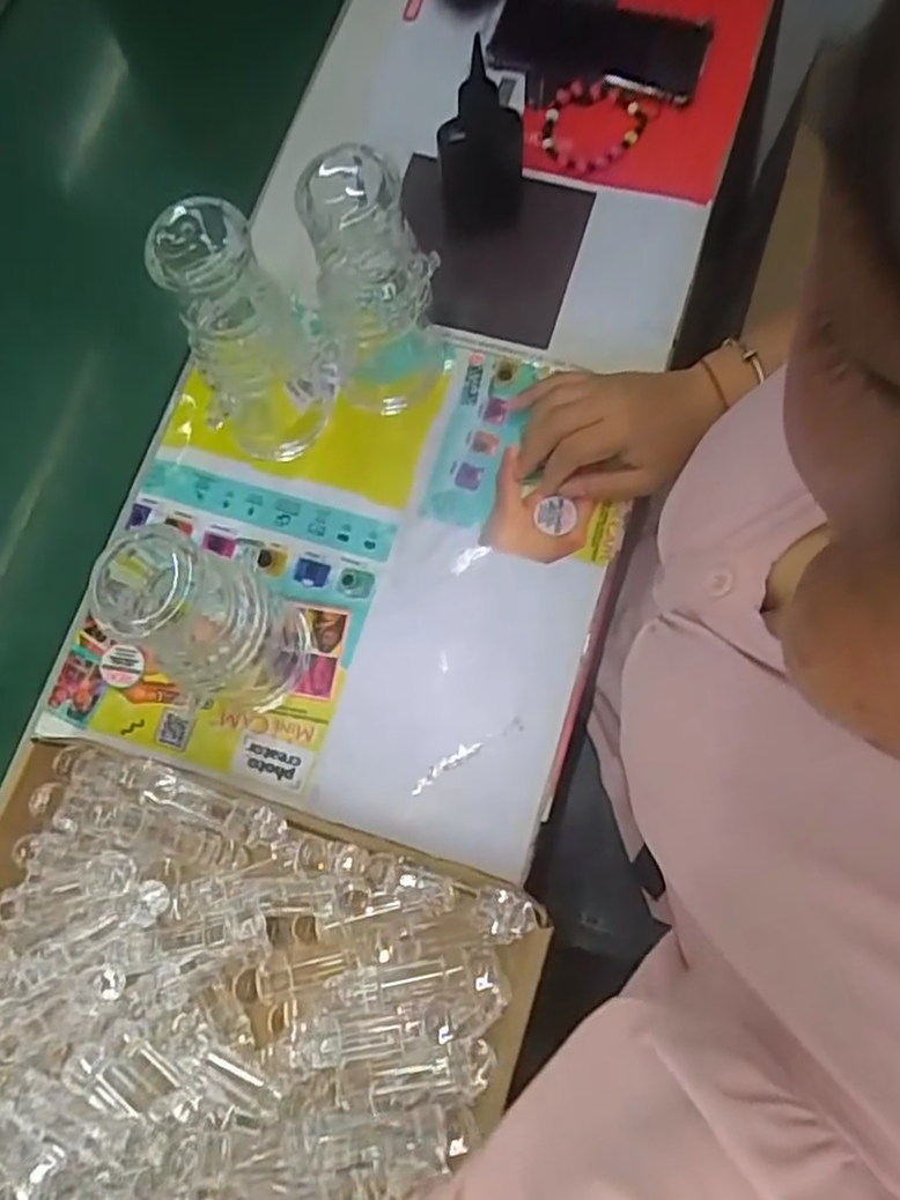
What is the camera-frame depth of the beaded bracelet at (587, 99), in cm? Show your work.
Opposite edges: (541, 123), (648, 123)
True size parallel to the image plane ≈ 8.0 cm
Size in the image = 648 - 541 = 107 px
Focal length ≈ 760 px
Distance = focal length × true size / size in the image = 760 × 8.0 / 107 = 56.8 cm
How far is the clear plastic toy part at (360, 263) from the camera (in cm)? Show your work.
Opposite edges: (340, 144), (400, 412)
True size parallel to the image plane ≈ 16.6 cm
Size in the image = √((400 - 340)² + (412 - 144)²) = 275 px
Distance = focal length × true size / size in the image = 760 × 16.6 / 275 = 45.9 cm
